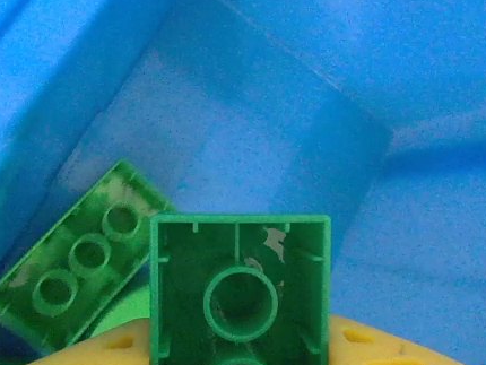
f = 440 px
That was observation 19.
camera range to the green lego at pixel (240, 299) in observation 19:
8 centimeters.
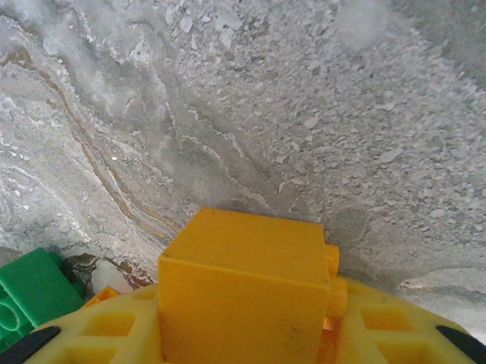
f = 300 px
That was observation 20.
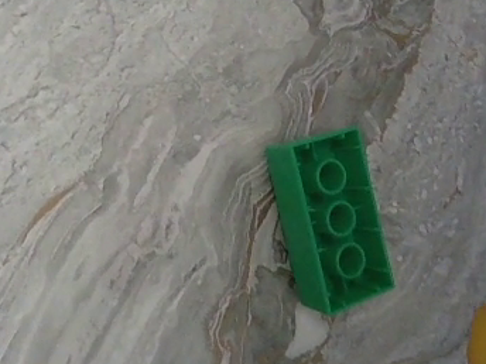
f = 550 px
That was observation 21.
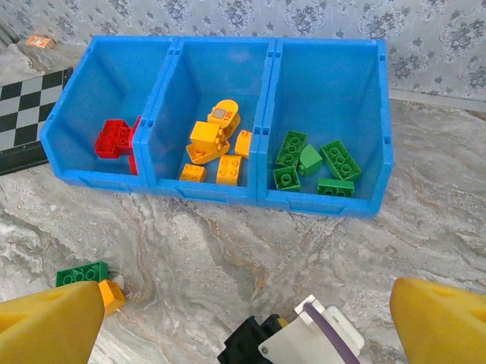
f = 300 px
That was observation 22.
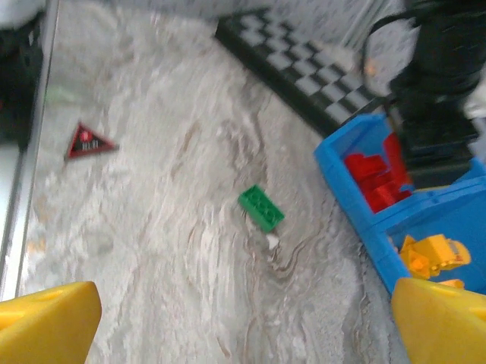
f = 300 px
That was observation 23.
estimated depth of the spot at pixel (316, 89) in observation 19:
21 centimeters.
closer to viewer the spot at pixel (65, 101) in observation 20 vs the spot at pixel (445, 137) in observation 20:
The spot at pixel (445, 137) in observation 20.
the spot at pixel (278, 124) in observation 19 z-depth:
21 centimeters.
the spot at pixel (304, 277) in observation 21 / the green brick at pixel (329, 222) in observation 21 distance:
2 centimeters.
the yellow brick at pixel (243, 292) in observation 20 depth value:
7 centimeters.
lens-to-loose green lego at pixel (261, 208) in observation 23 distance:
42 centimeters.
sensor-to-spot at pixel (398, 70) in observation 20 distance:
7 centimeters.
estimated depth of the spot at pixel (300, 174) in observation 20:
9 centimeters.
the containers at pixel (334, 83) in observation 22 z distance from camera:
47 centimeters.
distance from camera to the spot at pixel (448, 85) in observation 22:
50 centimeters.
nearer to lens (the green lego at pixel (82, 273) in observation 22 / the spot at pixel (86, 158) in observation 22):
The green lego at pixel (82, 273) in observation 22.
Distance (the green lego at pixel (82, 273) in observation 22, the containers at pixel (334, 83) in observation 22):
47 centimeters.
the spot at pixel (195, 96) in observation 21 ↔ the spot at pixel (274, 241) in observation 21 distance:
7 centimeters.
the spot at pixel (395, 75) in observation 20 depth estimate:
7 centimeters.
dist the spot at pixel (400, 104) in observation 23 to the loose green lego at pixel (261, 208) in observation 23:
21 centimeters.
